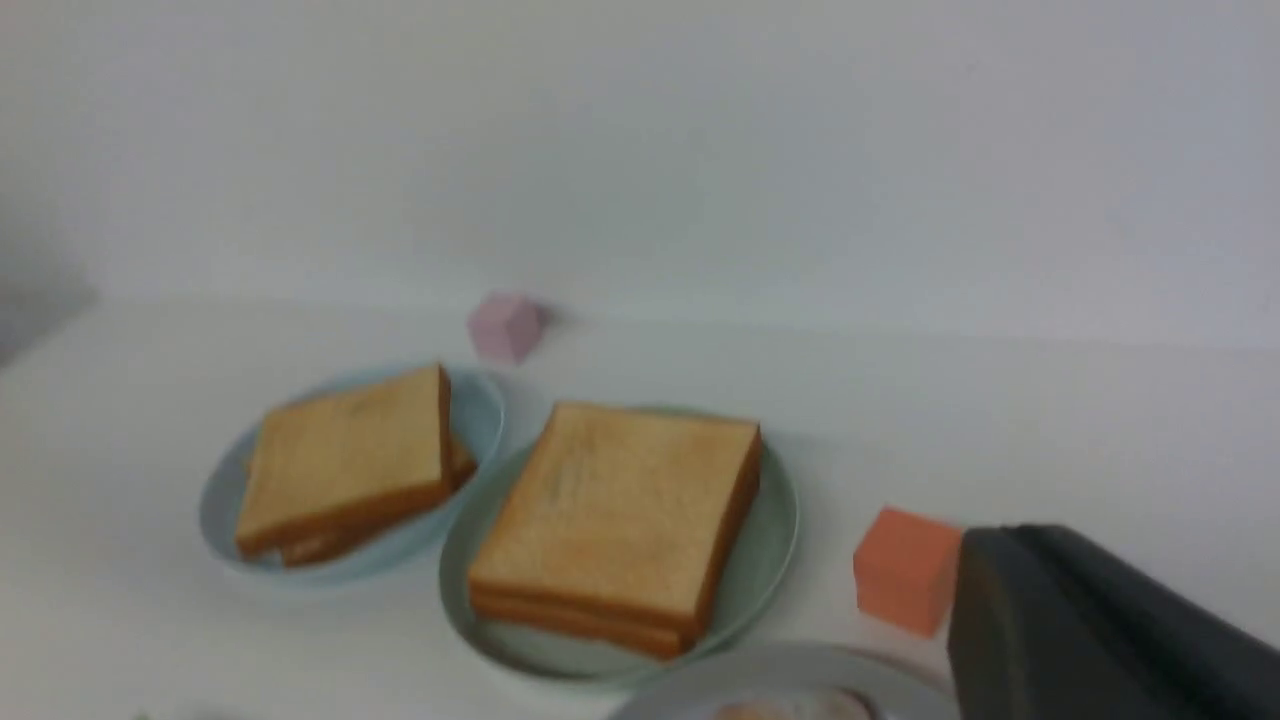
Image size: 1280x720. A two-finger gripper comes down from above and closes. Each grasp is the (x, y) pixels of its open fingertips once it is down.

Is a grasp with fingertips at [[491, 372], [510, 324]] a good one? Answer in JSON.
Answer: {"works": false, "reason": "blocked"}

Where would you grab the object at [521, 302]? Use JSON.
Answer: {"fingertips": [[460, 348], [539, 353]]}

